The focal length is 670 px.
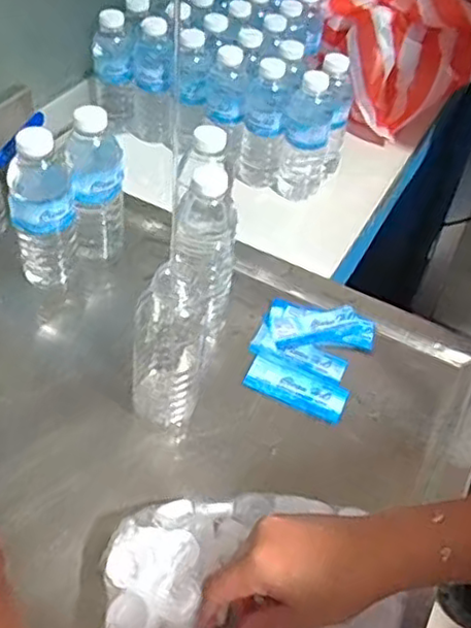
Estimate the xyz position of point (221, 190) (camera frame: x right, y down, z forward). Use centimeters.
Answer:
(-1.2, -10.8, 57.3)

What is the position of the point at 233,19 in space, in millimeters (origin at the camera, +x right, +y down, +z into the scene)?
(-3, -397, 870)

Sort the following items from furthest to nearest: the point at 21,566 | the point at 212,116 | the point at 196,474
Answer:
the point at 212,116 > the point at 196,474 > the point at 21,566

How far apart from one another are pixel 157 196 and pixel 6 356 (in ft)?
1.283

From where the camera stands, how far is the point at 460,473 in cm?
58.4

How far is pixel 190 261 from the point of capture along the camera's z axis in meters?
0.619

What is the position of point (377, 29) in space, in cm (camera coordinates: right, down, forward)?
(20.1, -40.2, 91.2)

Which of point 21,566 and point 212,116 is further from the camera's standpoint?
point 212,116

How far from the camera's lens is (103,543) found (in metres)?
0.538

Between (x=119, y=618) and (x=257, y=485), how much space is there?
0.541 feet

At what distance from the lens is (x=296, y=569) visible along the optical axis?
43.0cm

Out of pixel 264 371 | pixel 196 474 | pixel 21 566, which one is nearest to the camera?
pixel 21 566

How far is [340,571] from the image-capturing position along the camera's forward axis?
16.78 inches

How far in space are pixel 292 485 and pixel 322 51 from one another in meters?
0.681

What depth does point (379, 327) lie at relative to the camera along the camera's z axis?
2.295ft

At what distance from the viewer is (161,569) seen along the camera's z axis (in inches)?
19.32

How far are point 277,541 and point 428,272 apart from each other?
57.18 inches

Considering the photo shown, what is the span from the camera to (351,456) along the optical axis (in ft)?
1.971

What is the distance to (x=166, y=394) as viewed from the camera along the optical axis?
2.049ft

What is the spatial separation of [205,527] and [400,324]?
30.5cm

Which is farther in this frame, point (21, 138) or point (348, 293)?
point (348, 293)

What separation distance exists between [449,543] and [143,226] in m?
0.497
